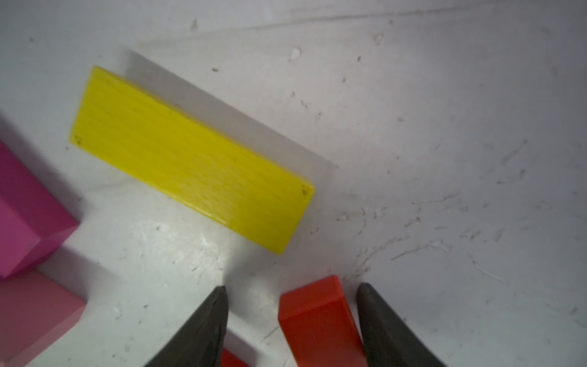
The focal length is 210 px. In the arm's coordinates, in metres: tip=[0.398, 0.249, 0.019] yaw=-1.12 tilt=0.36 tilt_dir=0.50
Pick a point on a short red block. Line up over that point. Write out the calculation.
Short red block: pixel (317, 317)
Going straight down, the gripper lands at: (291, 297)
Error right in the image: about 0.012 m
Error up in the image: about -0.001 m
Image right, in the arm's axes = (cos(yaw), sin(yaw)) = (cos(-1.12), sin(-1.12)) = (0.436, -0.900)
Image up, in the arm's axes = (-sin(yaw), cos(yaw)) = (0.900, 0.436)
Move = error right * image right + error up * image up = 0.012 * (0.436, -0.900) + (-0.001) * (0.900, 0.436) = (0.004, -0.011) m
New position = tip + move = (0.398, 0.249) + (0.004, -0.011) = (0.402, 0.238) m
Distance to move = sqrt(0.004^2 + (-0.011)^2) = 0.012 m
Already lined up (within 0.02 m)? 0.012 < 0.02, so yes
